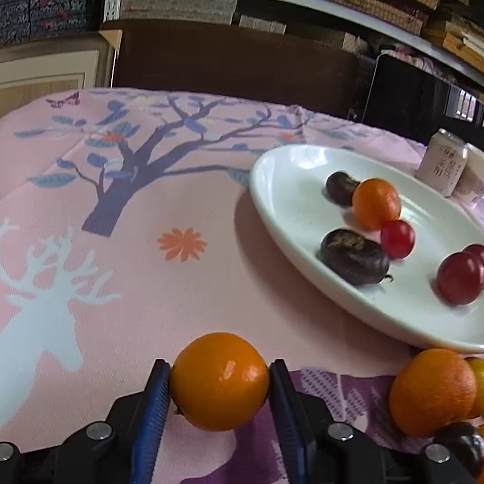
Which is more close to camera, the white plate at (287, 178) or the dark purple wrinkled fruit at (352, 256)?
The dark purple wrinkled fruit.
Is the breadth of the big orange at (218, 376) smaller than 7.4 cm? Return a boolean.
True
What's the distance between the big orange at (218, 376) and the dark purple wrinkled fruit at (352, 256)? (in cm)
13.0 cm.
